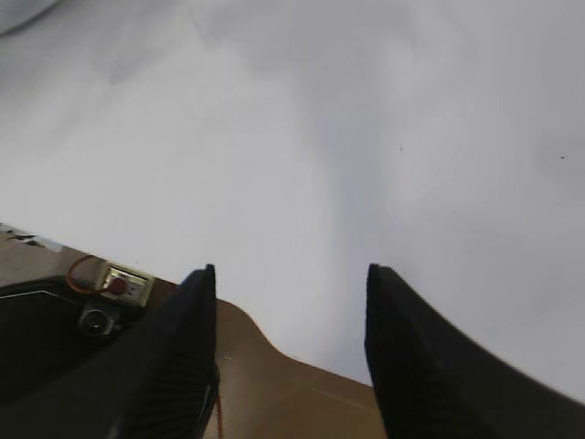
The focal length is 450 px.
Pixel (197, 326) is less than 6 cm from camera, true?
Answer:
No
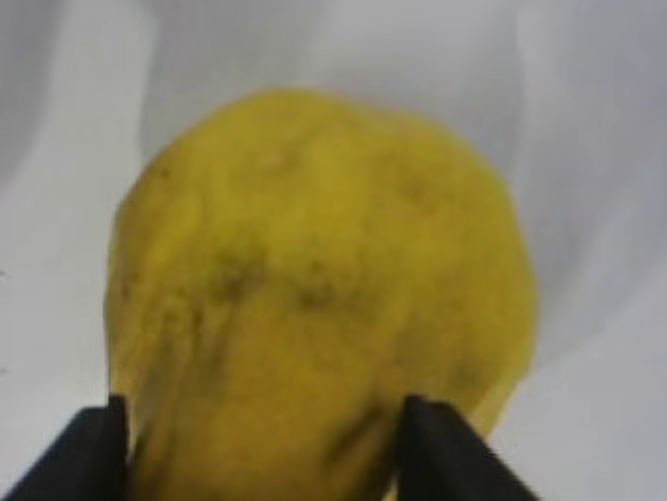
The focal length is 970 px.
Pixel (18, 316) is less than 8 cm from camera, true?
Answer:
No
